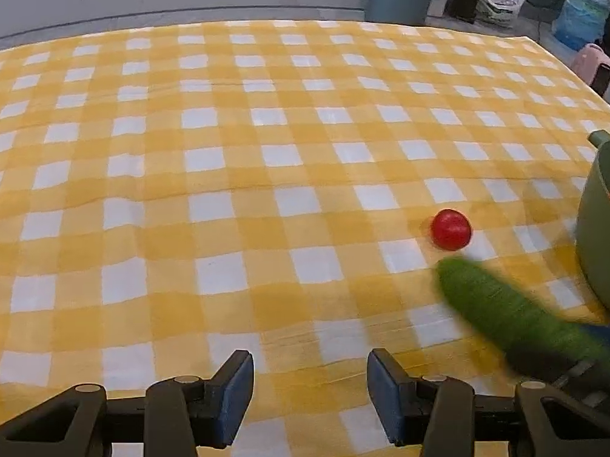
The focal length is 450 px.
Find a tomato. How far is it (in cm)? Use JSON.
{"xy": [452, 228], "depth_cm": 31.5}
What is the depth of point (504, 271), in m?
0.320
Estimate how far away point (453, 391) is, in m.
0.095
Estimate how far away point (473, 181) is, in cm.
38.3
